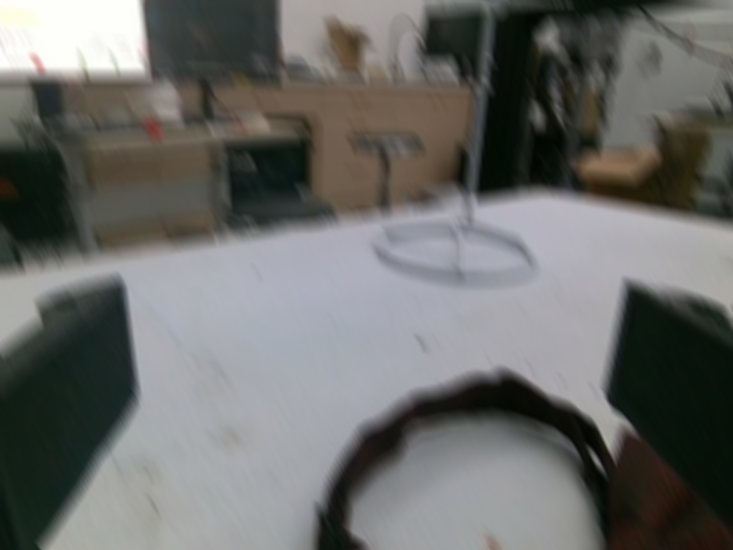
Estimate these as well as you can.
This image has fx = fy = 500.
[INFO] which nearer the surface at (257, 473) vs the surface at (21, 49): The surface at (257, 473).
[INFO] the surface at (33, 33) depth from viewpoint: 136 centimetres.
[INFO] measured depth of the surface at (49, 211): 231 centimetres.
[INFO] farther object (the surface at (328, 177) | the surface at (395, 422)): The surface at (328, 177).
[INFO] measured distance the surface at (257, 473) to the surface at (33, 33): 170 centimetres.
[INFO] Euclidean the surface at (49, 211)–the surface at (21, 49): 117 centimetres.
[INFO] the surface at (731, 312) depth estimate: 36 centimetres.
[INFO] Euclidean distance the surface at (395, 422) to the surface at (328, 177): 322 centimetres.
